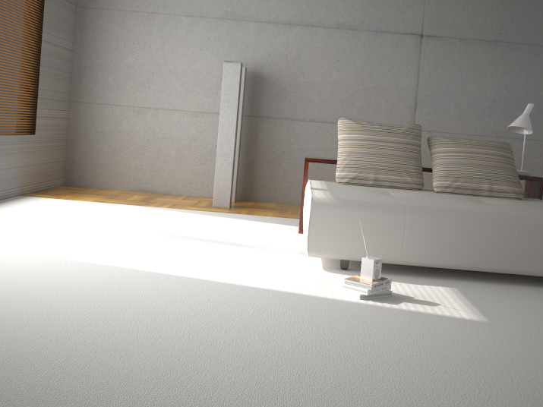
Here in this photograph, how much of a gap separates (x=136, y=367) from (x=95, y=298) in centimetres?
103

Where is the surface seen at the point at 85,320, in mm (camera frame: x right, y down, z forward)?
(-870, 542, 3234)

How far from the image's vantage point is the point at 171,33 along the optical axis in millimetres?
8546

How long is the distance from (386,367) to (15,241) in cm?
315

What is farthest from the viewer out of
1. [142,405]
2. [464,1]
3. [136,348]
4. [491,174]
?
[464,1]

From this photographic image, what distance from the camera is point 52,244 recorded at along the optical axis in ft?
16.2

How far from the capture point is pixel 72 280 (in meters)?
3.95

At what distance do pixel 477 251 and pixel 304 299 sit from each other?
4.87 feet

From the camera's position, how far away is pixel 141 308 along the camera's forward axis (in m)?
3.49

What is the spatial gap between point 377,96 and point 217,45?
2151 millimetres

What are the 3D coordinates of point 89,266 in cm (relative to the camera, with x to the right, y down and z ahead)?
(-115, 39, 435)

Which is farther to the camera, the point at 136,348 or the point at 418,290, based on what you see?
the point at 418,290

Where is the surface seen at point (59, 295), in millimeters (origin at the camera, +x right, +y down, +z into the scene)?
(-1109, 479, 3612)

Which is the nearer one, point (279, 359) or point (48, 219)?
point (279, 359)

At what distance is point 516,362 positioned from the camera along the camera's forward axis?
10.1 feet

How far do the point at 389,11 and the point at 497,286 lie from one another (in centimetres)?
481

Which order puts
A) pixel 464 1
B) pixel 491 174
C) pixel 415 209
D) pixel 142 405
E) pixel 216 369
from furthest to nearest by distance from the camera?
1. pixel 464 1
2. pixel 491 174
3. pixel 415 209
4. pixel 216 369
5. pixel 142 405

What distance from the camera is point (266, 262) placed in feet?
16.0

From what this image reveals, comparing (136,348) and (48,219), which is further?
(48,219)

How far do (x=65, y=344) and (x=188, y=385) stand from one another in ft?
2.15

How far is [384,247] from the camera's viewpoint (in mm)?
4709

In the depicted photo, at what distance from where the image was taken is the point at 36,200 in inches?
281

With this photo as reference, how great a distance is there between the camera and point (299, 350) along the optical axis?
303cm
